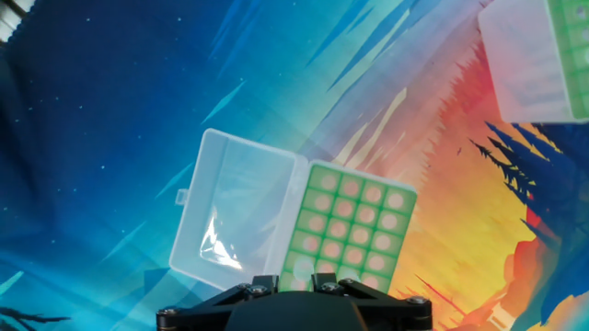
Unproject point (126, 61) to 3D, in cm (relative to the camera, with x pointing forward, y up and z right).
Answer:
(44.4, 11.8, -18.3)

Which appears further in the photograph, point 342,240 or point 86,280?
point 86,280

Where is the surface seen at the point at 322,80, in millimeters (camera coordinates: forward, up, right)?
(443, 97, 26)

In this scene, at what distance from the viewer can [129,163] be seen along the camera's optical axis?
45.4 cm

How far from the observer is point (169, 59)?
0.443 meters

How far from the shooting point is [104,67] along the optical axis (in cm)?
44.5

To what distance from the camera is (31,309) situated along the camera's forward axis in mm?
462

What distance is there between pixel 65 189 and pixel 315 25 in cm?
32.3

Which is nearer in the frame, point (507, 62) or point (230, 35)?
point (507, 62)

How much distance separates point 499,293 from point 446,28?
0.959 feet

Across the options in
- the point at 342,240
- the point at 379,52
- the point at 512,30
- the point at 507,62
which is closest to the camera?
the point at 342,240

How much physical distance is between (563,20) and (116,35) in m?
0.413

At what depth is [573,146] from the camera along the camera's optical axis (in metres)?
0.444

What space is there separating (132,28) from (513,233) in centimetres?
46.3

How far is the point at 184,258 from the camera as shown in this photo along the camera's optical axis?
1.307 ft

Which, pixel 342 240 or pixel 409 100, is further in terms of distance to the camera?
pixel 409 100

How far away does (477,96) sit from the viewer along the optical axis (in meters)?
0.441

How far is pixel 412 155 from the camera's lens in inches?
17.64

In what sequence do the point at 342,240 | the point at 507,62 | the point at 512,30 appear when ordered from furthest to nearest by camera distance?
the point at 507,62 → the point at 512,30 → the point at 342,240

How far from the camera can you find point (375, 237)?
1.053 feet

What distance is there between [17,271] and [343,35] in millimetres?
439

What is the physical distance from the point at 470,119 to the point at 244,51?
25.1 centimetres

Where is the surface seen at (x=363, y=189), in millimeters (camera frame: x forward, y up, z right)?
(318, -14, 50)
